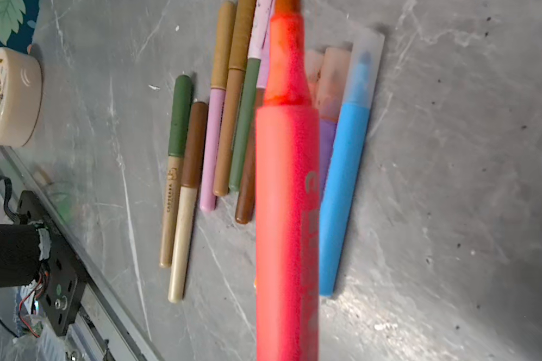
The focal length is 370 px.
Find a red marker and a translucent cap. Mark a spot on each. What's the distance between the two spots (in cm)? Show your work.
Red marker: at (287, 115), depth: about 7.4 cm
Translucent cap: at (367, 50), depth: about 18.4 cm
Offset across the image: about 6.4 cm
Depth offset = 18.4 - 7.4 = 11.0 cm
Distance = sqrt(offset across the image^2 + depth offset^2) = sqrt(6.4^2 + 11.0^2) = 12.7 cm
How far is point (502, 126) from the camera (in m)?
0.15
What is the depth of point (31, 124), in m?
0.49
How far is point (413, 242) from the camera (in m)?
0.17
